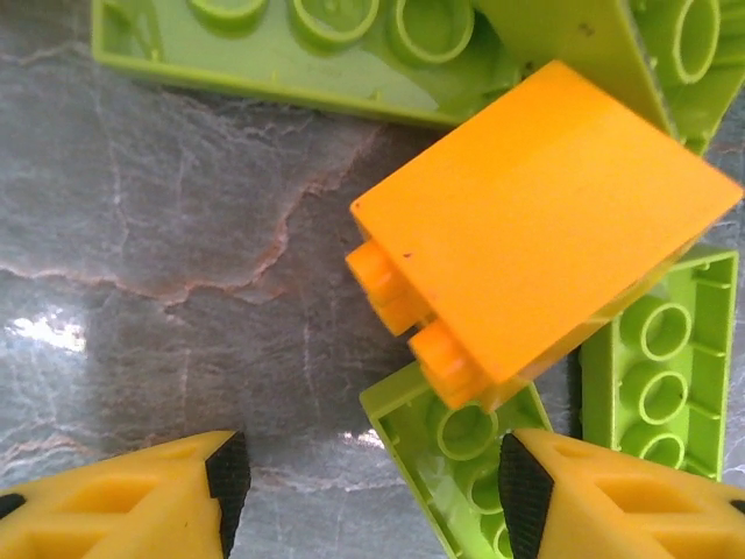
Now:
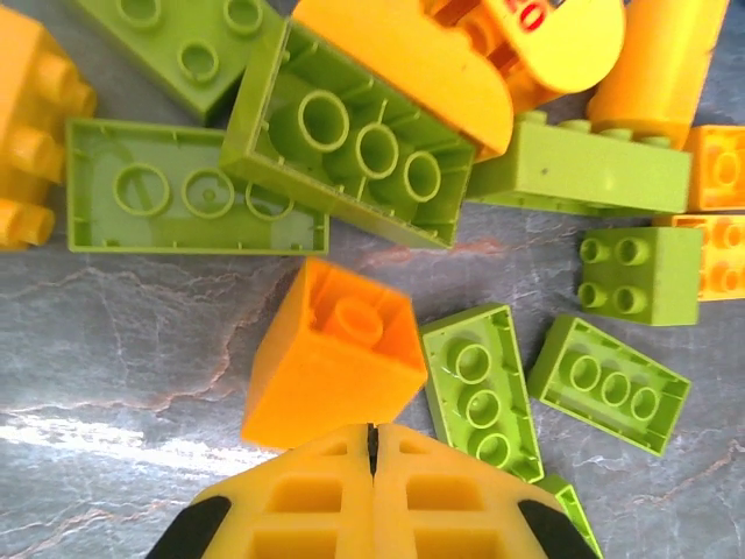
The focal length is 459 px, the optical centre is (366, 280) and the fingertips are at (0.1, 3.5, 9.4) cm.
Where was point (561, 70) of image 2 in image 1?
out of view
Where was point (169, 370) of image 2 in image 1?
[192, 243]
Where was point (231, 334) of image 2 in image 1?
[294, 203]
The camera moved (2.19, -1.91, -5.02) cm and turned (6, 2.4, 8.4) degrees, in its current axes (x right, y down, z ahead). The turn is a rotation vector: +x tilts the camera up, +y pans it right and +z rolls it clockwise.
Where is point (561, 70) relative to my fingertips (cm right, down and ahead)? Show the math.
Same point in image 1: out of view, so can't triangulate
Depth ≈ 12.6 cm
Right of the camera = (x - centre x) × depth / focal length = (561 - 366) × 12.6 / 459 = 5.4 cm
Down from the camera = (y - centre y) × depth / focal length = (70 - 280) × 12.6 / 459 = -5.8 cm
From the fingertips = (right, down, depth) - fingertips = (5.4, -5.8, 12.6) - (0.1, 3.5, 9.4) = (5.3, -9.3, 3.2) cm
Would the fingertips close on that exact spot? no
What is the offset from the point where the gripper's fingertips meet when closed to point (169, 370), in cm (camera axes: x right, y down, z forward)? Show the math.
Same point in image 1: (192, 243)
Lens distortion: small
Corrected for the turn = (192, 243) rotated by (-6, -2.4, -8.4) degrees = (170, 318)
Parallax in y = 318 - 370 = -52 px
Pixels from centre = 318 - 280 = 38 px
Depth = (focal length × move down - pixels from centre × move ahead) / parallax = (459 × (-1.91) - 38 × (-5.02)) / (-52) = (-876.69 - (-190.76)) / (-52) = -685.93 / (-52) = 13.2 cm
Right of the camera = (x - centre x) × depth / focal length = (169 - 366) × 13.2 / 459 = -5.7 cm
Down from the camera = (y - centre y) × depth / focal length = (370 - 280) × 13.2 / 459 = 2.6 cm
From the fingertips = (right, down, depth) - fingertips = (-5.7, 2.6, 13.2) - (0.1, 3.5, 9.4) = (-5.8, -0.9, 3.8) cm
Would the fingertips close on that exact spot? no
